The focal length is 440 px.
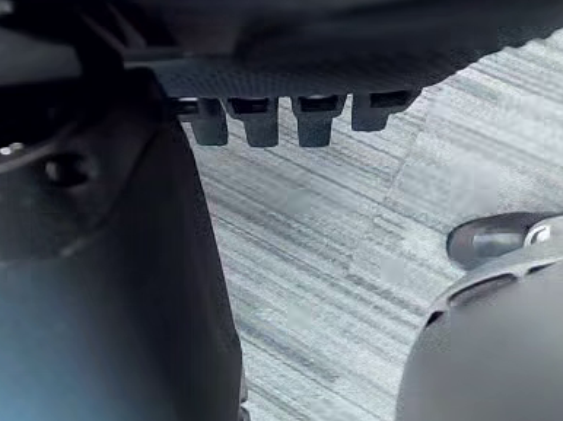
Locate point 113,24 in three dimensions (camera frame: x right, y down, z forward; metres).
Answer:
(-0.020, -0.022, 0.052)

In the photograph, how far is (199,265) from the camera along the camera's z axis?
2.74 inches

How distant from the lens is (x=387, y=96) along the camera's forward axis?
98 millimetres

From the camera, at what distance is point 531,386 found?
0.476ft

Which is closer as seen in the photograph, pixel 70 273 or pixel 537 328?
pixel 70 273

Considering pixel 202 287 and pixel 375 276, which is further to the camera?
pixel 375 276

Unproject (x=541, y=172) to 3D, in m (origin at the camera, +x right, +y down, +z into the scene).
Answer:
(0.308, -0.045, 0.522)

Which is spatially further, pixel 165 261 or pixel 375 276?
pixel 375 276

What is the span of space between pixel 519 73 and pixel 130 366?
23.13 inches

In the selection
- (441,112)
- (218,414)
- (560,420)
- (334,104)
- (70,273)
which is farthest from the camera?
(441,112)

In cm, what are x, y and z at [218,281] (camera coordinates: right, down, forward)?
(-1.1, 1.3, 8.0)

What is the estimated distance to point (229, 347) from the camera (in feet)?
0.265

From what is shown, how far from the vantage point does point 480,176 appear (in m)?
0.538

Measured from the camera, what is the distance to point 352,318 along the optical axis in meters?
0.581

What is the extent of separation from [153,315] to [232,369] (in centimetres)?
2.8

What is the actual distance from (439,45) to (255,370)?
0.610 m

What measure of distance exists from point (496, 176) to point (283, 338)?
0.342 m

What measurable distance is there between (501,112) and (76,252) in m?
0.574

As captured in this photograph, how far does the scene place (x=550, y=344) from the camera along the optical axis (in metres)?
0.158

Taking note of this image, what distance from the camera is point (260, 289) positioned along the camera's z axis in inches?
24.02

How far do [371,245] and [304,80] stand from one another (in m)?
0.519

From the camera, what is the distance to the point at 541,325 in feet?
0.555

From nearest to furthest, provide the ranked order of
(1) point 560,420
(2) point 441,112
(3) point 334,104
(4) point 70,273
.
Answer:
(4) point 70,273 → (3) point 334,104 → (1) point 560,420 → (2) point 441,112
